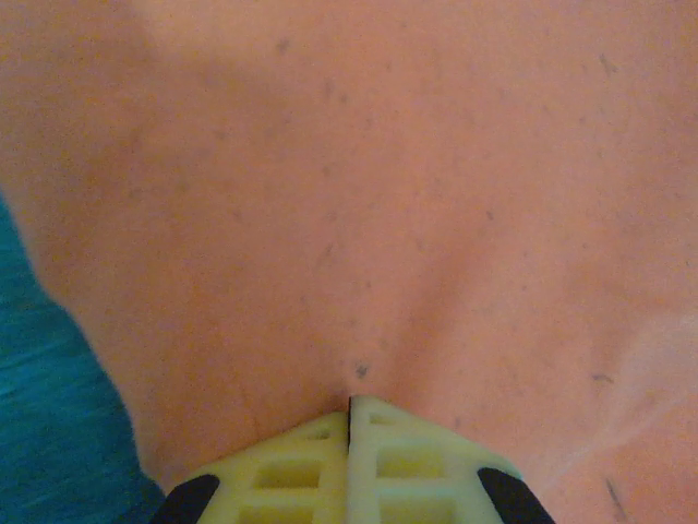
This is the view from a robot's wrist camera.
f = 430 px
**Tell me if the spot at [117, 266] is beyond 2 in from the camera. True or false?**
true

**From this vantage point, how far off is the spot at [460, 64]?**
Looks like 3.9 in.

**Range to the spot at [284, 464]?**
I'd estimate 2.8 in.

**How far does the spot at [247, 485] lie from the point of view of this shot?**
It's roughly 2.4 in from the lens.

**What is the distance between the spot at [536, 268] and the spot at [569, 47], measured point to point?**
Roughly 2.5 in in a straight line.

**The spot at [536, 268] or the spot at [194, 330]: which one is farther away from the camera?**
The spot at [536, 268].

